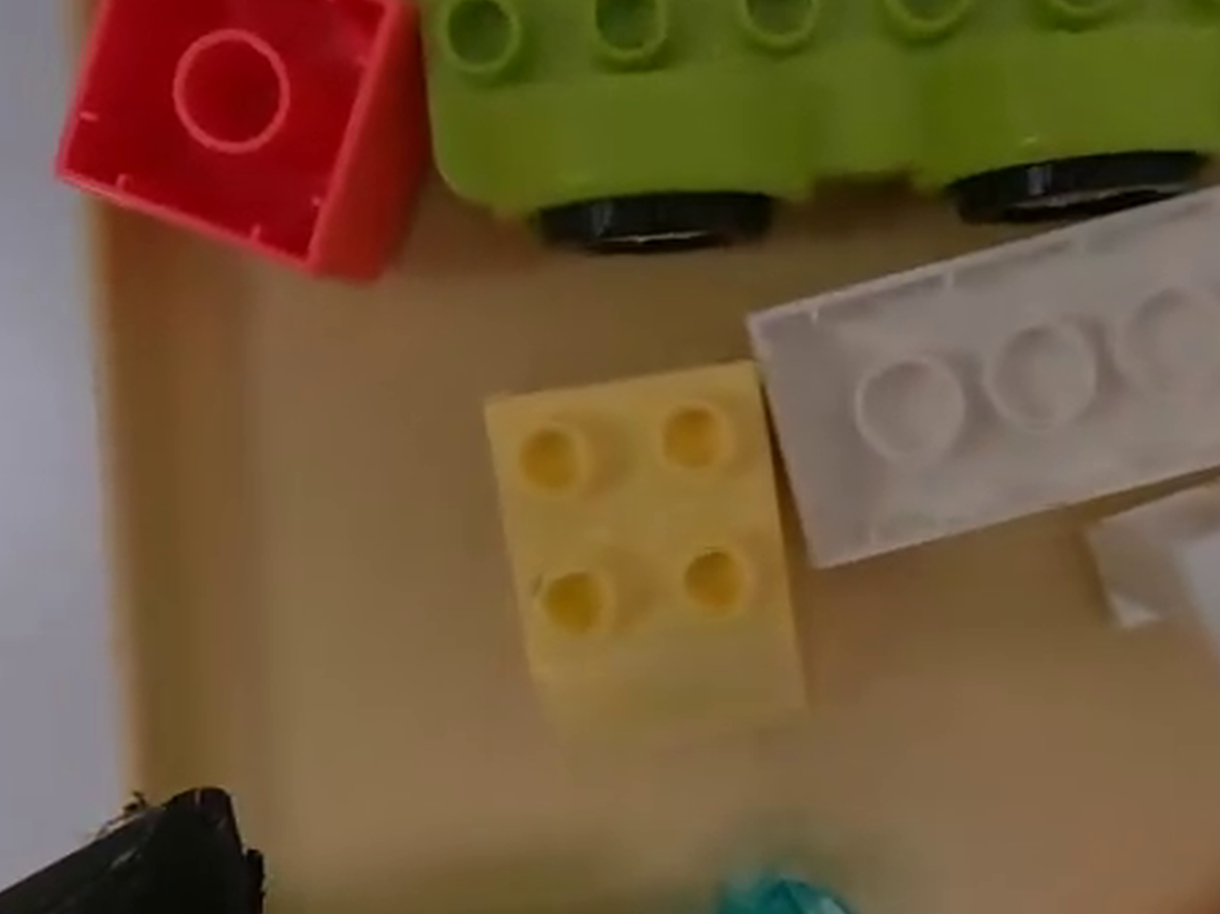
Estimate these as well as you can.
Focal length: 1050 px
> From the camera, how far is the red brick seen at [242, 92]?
Around 12.4cm.
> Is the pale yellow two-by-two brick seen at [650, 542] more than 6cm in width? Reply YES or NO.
NO.
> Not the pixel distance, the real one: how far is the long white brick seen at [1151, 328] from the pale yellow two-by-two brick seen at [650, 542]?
Around 6.5cm.
